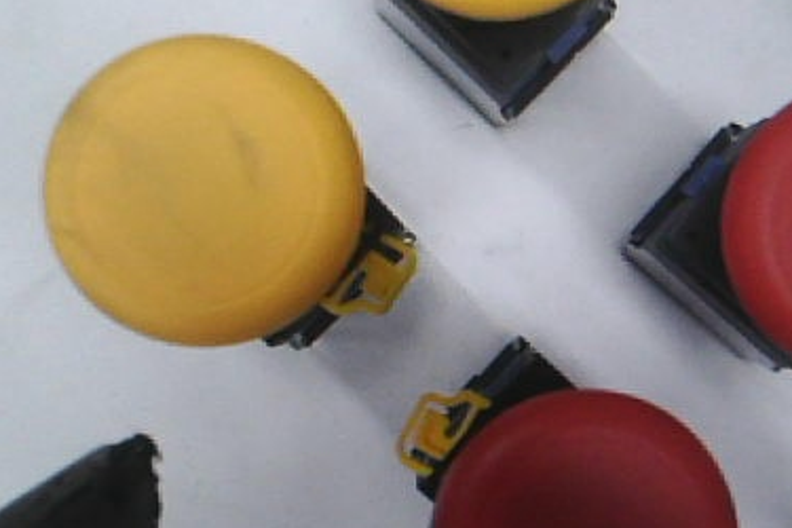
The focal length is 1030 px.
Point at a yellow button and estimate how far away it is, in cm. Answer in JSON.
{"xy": [205, 195], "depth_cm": 12.5}
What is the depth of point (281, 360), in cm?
19.7
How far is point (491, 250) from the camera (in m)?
0.20
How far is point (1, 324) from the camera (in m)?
0.20
